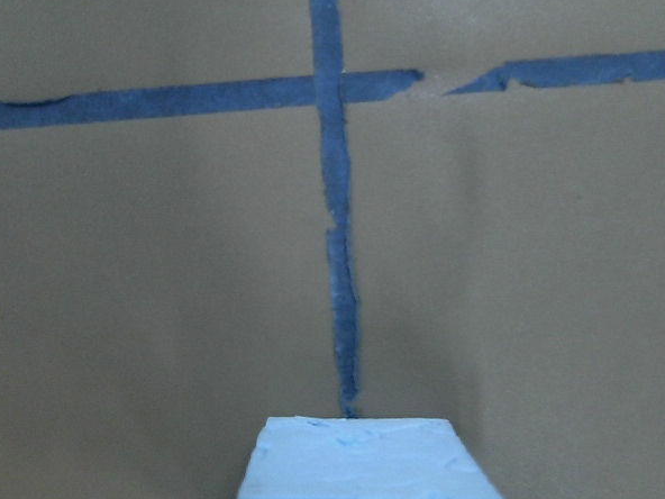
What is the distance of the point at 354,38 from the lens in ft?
0.59

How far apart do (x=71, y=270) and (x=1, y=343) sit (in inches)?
1.34

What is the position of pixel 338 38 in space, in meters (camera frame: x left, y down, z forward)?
(-0.002, -0.072, 0.180)

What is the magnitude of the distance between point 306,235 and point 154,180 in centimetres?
5.5

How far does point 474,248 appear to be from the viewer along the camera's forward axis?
0.584 ft

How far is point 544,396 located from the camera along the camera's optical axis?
0.579 ft

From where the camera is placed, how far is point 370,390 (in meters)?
0.18

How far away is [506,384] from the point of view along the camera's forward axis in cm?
17.6

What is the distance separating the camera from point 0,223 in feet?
0.58

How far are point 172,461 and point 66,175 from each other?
10.3 centimetres

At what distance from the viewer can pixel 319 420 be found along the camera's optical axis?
0.551 ft

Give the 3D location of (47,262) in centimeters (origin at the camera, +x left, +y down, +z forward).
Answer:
(9.6, 0.4, 17.7)

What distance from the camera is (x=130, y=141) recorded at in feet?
0.58

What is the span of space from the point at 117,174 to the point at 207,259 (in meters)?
0.04

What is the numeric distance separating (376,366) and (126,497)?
3.75 inches

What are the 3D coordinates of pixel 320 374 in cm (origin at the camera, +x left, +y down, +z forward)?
(0.4, 4.2, 17.6)

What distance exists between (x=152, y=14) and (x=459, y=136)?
11.3 cm

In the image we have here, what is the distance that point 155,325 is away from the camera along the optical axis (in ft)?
0.58
